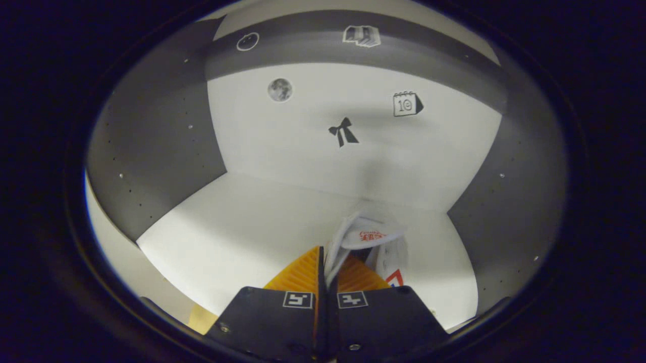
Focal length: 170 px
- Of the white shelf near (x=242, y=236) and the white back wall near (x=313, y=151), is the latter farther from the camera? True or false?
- true
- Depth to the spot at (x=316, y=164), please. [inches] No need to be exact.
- 10 inches
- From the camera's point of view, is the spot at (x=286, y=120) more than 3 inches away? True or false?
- true
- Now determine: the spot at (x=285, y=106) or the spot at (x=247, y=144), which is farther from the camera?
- the spot at (x=247, y=144)
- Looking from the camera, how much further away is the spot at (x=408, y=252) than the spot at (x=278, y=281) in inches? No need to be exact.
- 4 inches
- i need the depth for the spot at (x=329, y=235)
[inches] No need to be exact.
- 8 inches
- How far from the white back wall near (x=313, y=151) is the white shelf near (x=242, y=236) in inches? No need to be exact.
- 7 inches
